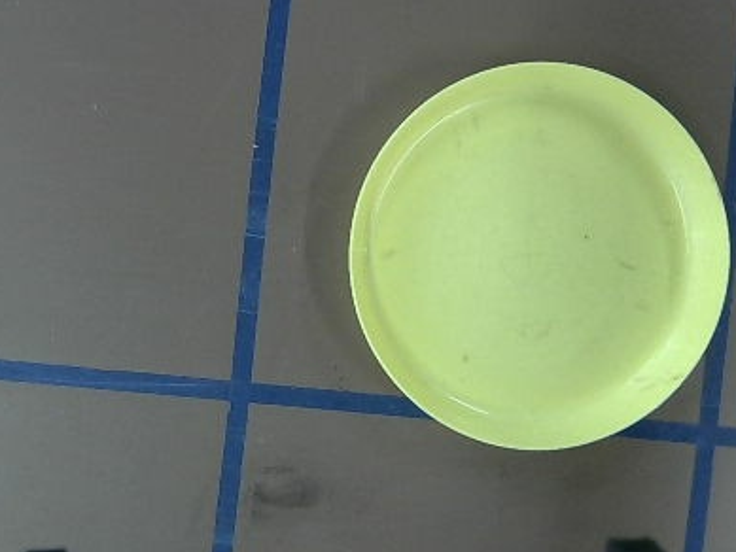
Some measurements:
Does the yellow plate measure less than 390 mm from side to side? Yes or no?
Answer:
yes
